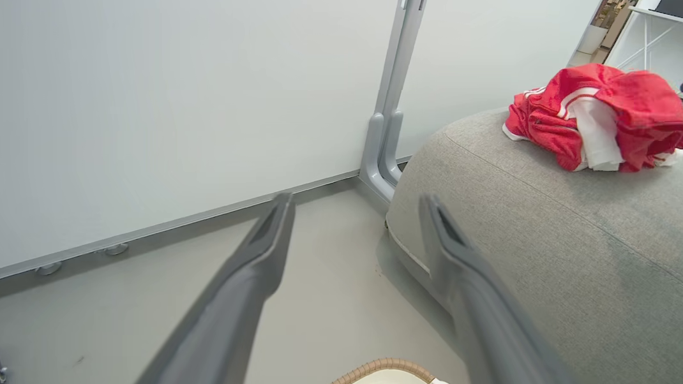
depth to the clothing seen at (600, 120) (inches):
14
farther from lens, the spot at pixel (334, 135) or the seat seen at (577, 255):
spot at pixel (334, 135)
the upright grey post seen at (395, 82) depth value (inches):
27
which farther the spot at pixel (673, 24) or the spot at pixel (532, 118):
spot at pixel (673, 24)
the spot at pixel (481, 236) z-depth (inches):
16
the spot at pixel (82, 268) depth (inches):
20
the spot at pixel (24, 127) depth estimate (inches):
14
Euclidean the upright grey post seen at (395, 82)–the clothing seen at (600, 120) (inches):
16
